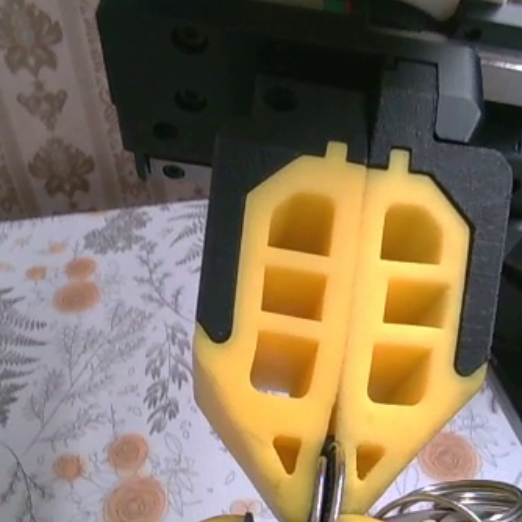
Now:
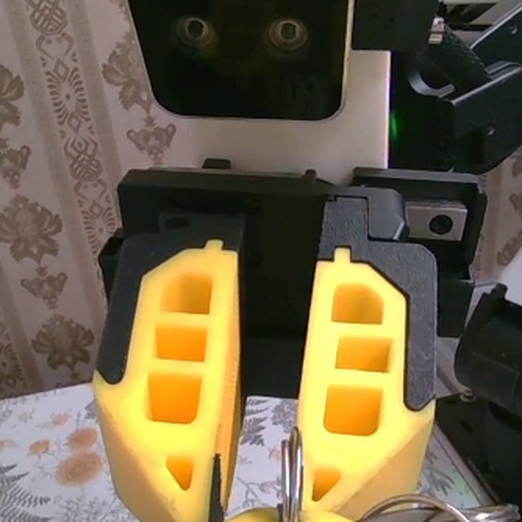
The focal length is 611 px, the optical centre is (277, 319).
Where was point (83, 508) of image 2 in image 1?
[80, 335]
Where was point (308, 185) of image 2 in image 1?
moved
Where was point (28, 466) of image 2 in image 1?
[25, 291]
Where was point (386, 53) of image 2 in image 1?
out of view
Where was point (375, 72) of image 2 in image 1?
out of view
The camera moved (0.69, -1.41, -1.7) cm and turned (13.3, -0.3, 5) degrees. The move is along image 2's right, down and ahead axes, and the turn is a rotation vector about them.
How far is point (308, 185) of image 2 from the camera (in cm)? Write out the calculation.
Match in image 1: it moved, so can't triangulate
Depth by eye ≈ 14.9 cm
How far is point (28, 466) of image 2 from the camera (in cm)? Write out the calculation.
Match in image 1: (25, 291)
Lens distortion: small
Corrected for the turn = (25, 291) rotated by (-13.3, 0.3, -5) degrees = (28, 457)
Disparity in y = 457 - 466 = -9 px, too small to triangulate
Depth by eye ≈ 54.2 cm
